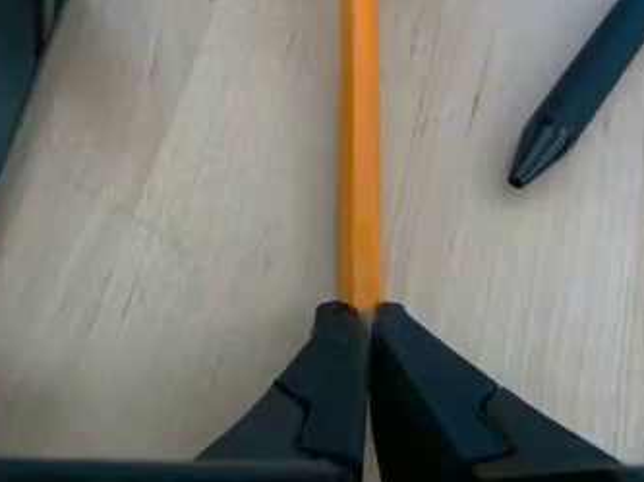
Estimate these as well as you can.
Query: In gripper-forward terms, how far away is the black pen from the tips? In inches, please.
Result: About 0.9 inches along the axis.
Query: Is my end effector aligned on the black pen inside 0.9 inches?
Result: No.
Query: In the wrist image, what vertical offset does the orange pencil have from the end effector's pointing axis? In inches, please.
Result: Go 0.3 inches up.
Query: Tell me the distance from the viewpoint to the orange pencil. In inches, please.
Result: Roughly 4.4 inches from the viewpoint.
